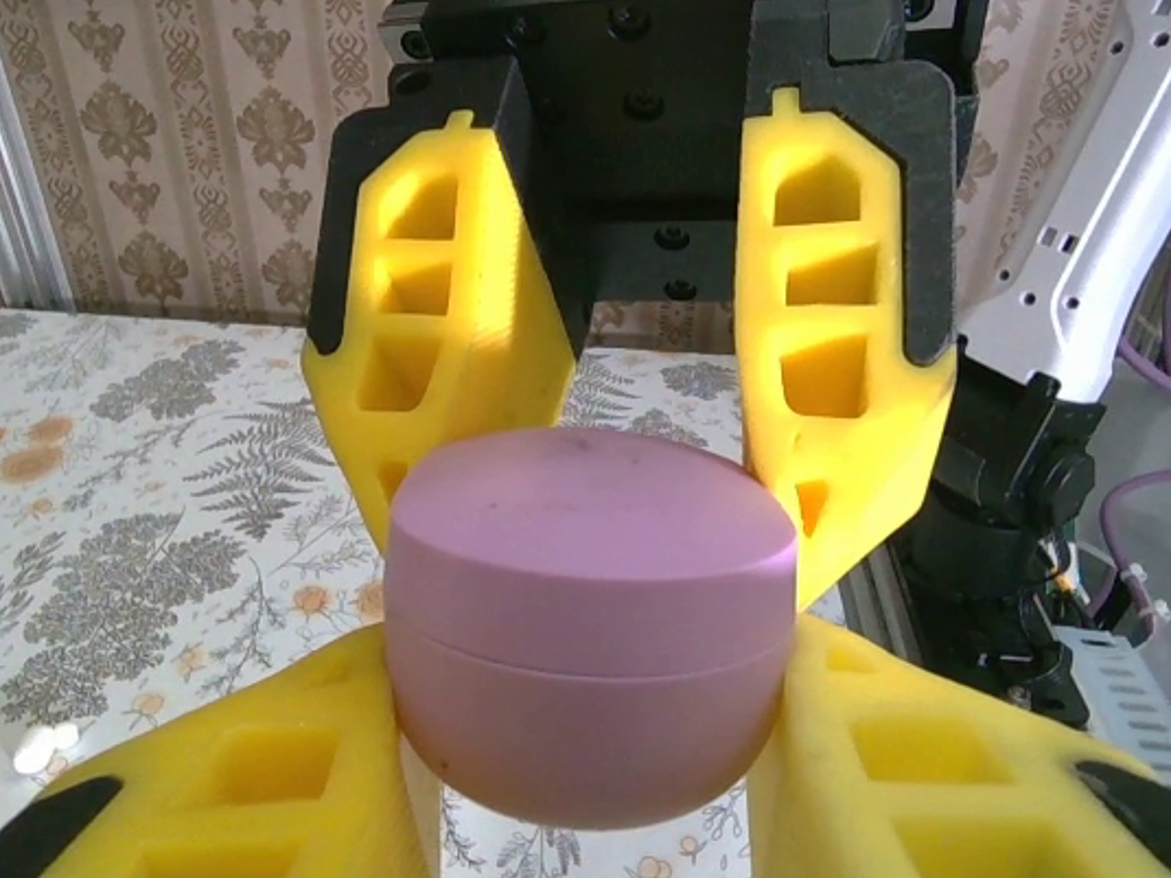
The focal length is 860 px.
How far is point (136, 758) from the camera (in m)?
0.064
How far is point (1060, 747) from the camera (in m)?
0.063
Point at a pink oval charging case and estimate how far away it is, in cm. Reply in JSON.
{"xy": [594, 581], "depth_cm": 6.5}
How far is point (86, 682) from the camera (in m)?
0.424
